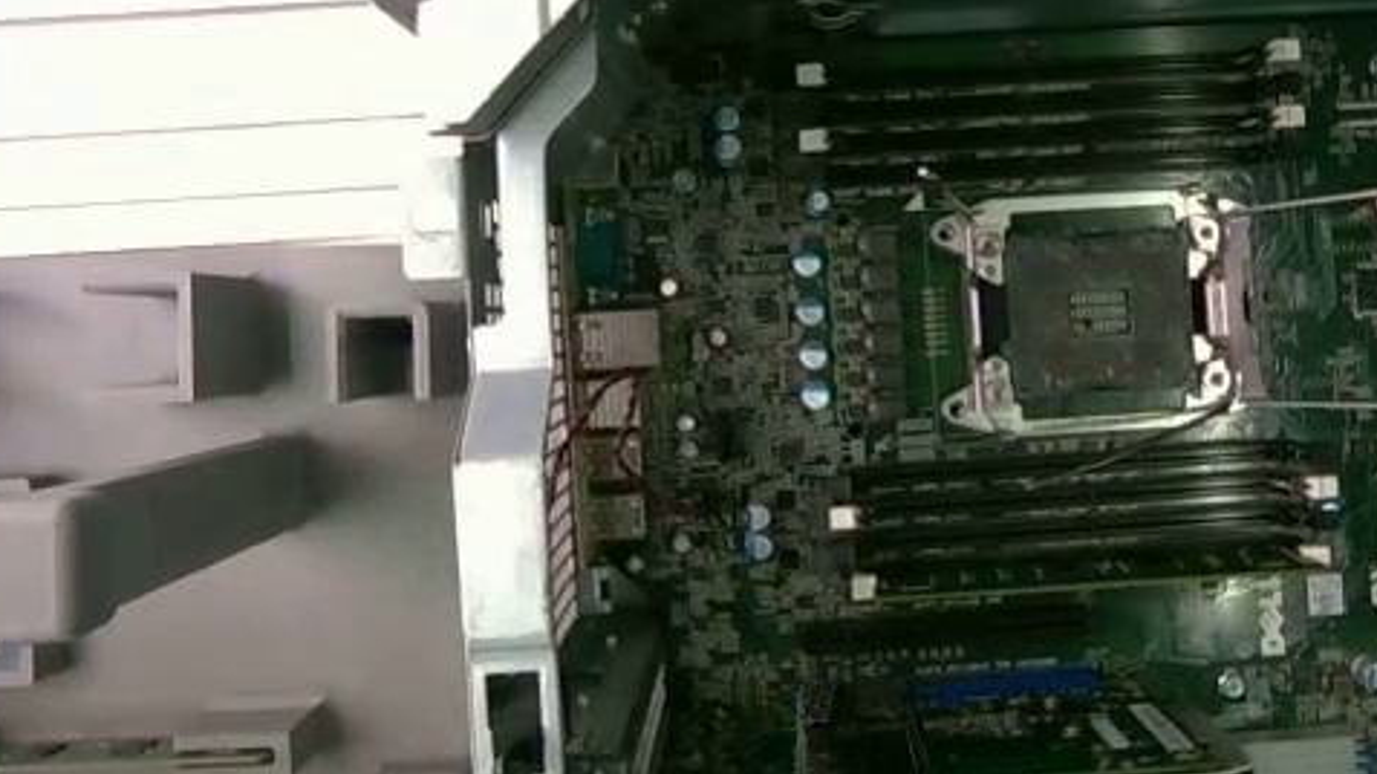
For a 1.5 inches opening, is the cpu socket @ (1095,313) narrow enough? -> No.
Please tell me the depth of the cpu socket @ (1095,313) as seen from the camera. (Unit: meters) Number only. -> 0.363
